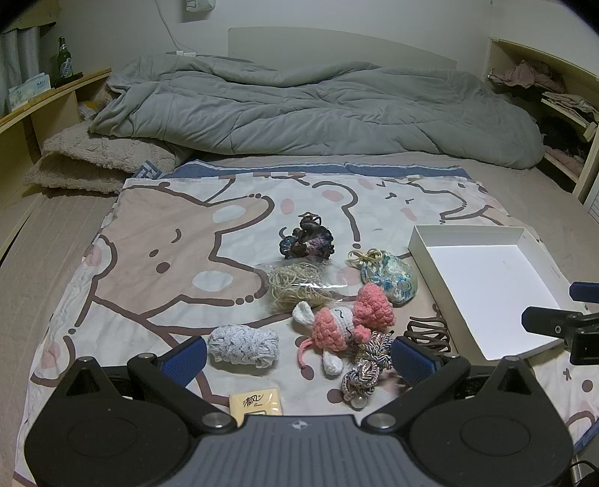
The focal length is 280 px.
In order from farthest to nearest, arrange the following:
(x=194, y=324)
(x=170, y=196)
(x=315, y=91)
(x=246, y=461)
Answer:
1. (x=315, y=91)
2. (x=170, y=196)
3. (x=194, y=324)
4. (x=246, y=461)

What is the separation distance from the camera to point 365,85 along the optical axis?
90.8 cm

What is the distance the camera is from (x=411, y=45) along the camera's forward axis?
0.94m

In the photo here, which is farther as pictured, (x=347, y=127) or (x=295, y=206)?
(x=347, y=127)

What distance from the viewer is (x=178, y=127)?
2.005 ft

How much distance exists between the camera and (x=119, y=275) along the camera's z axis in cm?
40.3

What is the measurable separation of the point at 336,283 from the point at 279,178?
0.31 meters

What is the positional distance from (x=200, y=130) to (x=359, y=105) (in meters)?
0.55

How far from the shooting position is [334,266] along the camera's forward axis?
1.443 feet

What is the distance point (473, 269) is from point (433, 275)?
0.416 ft

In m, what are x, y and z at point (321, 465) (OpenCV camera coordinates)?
(0.005, 0.039, 0.047)

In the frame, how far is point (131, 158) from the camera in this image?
0.58m

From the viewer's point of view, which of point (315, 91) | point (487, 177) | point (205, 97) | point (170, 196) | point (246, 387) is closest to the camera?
point (246, 387)

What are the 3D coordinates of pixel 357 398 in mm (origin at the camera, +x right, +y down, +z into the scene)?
(65, 135, 281)

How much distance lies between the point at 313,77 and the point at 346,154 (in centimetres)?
44.7

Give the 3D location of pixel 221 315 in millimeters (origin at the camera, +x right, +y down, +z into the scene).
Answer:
(-105, 56, 368)

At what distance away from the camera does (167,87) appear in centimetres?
65.7

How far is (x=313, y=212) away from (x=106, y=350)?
1.417ft

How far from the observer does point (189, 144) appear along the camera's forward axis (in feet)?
2.18

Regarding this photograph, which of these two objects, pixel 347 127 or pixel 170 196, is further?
pixel 347 127

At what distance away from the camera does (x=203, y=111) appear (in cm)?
63.7

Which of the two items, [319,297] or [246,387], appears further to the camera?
[319,297]

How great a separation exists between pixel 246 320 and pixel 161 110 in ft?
1.98
